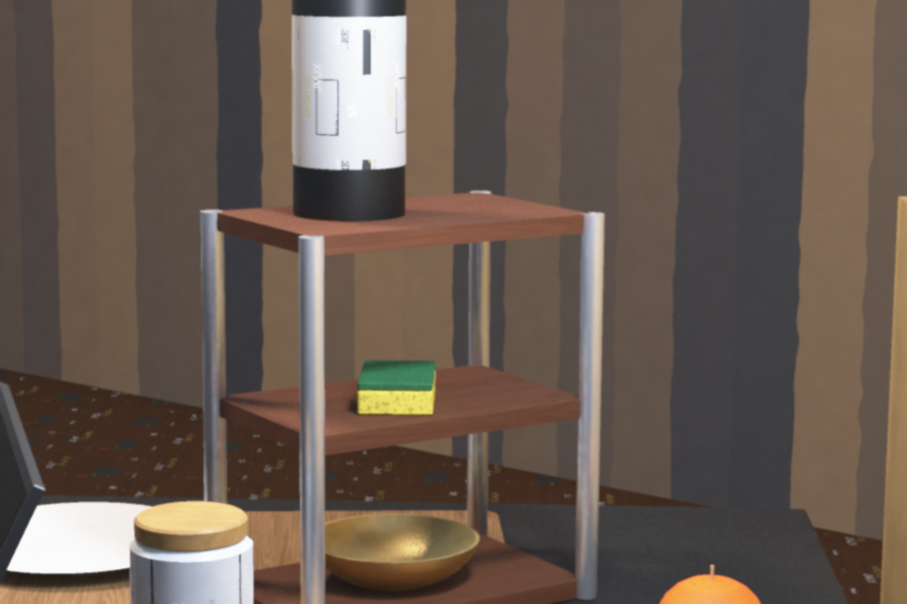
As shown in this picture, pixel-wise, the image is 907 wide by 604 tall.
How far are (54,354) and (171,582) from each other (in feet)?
13.749

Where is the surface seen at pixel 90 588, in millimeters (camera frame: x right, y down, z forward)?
(-298, 235, 1735)

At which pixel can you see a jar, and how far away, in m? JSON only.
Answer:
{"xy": [191, 555], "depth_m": 1.422}

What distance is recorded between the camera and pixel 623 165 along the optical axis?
437.3cm

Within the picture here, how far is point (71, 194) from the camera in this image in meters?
5.404

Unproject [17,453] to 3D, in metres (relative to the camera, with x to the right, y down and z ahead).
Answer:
(-0.298, 0.104, 1.443)

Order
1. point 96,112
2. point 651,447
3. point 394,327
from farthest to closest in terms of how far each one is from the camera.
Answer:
point 96,112 → point 394,327 → point 651,447

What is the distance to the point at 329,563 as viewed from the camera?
166.9cm

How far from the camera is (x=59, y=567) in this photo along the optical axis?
1.777m

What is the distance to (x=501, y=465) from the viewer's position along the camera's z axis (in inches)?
184.00

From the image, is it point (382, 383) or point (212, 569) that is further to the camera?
point (382, 383)

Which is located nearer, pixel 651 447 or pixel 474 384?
pixel 474 384

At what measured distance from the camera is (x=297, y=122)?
162.6 cm

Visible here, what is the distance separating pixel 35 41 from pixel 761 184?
6.976 feet

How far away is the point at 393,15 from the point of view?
1606mm

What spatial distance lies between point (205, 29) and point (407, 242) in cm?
355.8

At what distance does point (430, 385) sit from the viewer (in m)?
1.627

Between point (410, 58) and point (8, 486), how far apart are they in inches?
131.19
